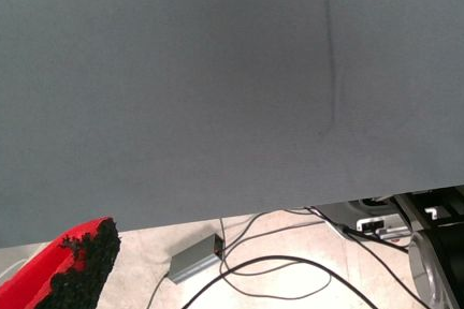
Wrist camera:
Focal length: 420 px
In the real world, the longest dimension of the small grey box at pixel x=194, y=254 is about 0.22 m.
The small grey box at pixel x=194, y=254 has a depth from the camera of 1.52 m.
